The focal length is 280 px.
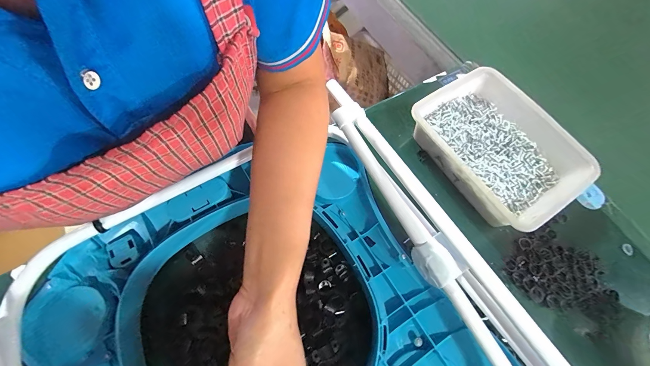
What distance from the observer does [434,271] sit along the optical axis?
0.962 ft

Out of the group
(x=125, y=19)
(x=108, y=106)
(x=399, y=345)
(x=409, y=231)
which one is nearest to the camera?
(x=125, y=19)

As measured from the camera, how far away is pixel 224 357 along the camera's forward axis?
0.338 m

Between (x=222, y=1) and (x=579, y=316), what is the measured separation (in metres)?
0.556

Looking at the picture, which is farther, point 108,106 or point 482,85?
point 482,85

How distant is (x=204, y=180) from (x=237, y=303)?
202 millimetres

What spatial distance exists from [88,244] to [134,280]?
7.3 cm

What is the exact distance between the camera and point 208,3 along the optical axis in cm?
16.6

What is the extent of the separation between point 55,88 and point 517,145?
0.557 metres

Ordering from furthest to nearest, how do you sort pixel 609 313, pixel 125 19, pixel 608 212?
pixel 608 212
pixel 609 313
pixel 125 19

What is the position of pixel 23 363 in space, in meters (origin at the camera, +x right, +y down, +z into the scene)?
(-0.298, 0.178, 0.281)

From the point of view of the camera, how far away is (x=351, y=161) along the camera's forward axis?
0.403m

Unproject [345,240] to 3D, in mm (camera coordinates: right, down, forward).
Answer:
(27, 75, 370)

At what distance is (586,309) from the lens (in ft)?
1.303

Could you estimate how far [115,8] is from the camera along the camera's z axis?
0.463ft

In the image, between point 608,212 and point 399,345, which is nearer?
point 399,345

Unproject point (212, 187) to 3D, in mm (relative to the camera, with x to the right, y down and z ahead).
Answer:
(-153, 6, 388)

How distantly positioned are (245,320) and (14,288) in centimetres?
27.3

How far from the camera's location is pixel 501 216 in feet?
1.288

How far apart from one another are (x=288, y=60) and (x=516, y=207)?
389 mm

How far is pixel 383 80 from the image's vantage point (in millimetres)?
1217

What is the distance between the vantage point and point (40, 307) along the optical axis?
308 mm
